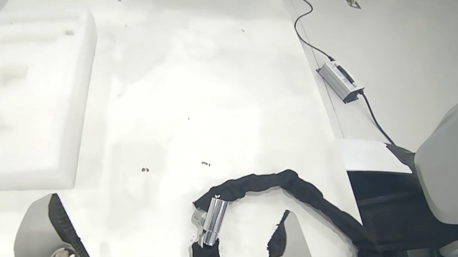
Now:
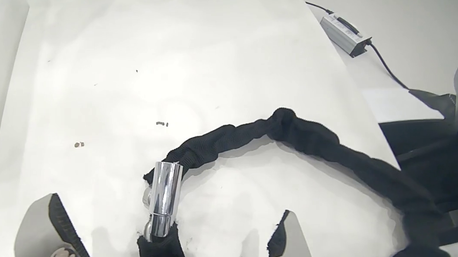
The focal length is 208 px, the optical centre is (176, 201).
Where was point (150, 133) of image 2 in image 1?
[197, 170]
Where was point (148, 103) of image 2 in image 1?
[196, 146]
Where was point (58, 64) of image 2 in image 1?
[127, 99]
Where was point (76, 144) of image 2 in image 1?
[143, 169]
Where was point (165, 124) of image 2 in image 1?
[208, 164]
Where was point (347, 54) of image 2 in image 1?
[341, 100]
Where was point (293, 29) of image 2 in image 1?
[303, 103]
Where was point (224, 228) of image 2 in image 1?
[243, 244]
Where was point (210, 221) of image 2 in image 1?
[235, 238]
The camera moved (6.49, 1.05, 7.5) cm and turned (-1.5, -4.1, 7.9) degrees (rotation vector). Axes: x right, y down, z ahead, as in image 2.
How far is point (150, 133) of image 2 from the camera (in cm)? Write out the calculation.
Same point in image 1: (197, 170)
Lens distortion: small
Corrected for the turn = (197, 170) rotated by (1.5, 4.1, -7.9) degrees = (207, 160)
Disparity in x = 207 − 150 = 57 px
Pixels from centre = 207 − 176 = 31 px
Depth = (focal length × move right − pixels from centre × move ahead) ÷ disparity = (208 × 6.49 − 31 × 7.5) ÷ 57 = (1349.92 − 232.5) ÷ 57 = 1117.42 ÷ 57 = 19.6 cm
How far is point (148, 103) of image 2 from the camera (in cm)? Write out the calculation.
Same point in image 1: (196, 146)
Lens distortion: small
Corrected for the turn = (196, 146) rotated by (1.5, 4.1, -7.9) degrees = (203, 136)
Disparity in x = 203 − 148 = 55 px
Pixels from centre = 203 − 176 = 27 px
Depth = (focal length × move right − pixels from centre × move ahead) ÷ disparity = (208 × 6.49 − 27 × 7.5) ÷ 55 = (1349.92 − 202.5) ÷ 55 = 1147.42 ÷ 55 = 20.9 cm
